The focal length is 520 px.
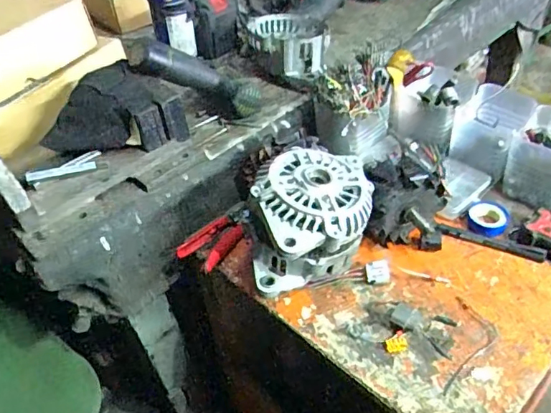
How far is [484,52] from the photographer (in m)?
1.192

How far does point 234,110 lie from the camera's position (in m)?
0.789

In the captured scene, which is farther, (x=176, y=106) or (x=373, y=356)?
(x=176, y=106)

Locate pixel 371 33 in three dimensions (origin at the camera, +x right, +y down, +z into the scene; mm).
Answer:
(184, -332, 1002)

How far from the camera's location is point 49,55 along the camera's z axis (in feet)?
2.478

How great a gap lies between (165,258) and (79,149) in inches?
7.31

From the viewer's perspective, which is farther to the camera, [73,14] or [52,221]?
[73,14]

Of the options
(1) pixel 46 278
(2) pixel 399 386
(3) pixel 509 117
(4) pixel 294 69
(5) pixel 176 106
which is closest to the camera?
(2) pixel 399 386

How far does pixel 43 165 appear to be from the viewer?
672 mm

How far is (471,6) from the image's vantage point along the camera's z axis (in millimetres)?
1073

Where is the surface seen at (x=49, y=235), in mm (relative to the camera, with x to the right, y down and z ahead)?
(-272, 35, 630)

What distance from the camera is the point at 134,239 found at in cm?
67.2

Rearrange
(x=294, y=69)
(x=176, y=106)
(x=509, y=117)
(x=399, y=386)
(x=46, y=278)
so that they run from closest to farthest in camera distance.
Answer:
1. (x=399, y=386)
2. (x=46, y=278)
3. (x=176, y=106)
4. (x=509, y=117)
5. (x=294, y=69)

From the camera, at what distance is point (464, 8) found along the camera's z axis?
106.8 centimetres

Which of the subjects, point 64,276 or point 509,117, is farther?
point 509,117

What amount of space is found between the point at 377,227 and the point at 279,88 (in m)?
0.332

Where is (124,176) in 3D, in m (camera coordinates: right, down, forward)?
(-0.200, -0.039, 0.691)

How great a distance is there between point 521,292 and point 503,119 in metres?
0.280

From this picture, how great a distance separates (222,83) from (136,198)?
0.222 meters

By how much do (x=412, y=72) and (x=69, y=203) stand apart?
1.790 feet

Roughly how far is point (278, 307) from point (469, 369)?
0.224 meters

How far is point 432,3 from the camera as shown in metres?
1.071

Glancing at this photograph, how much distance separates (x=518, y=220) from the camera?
27.53 inches
